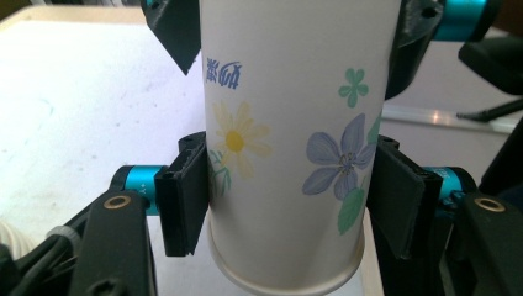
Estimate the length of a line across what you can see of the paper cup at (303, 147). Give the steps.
Physical size ≈ 4.9 cm
Opposite edges: (207, 147), (375, 147)
Size in the image = 375 − 207 = 168 px
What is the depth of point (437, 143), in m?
0.99
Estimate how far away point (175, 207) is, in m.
0.07
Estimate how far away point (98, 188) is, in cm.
21.8
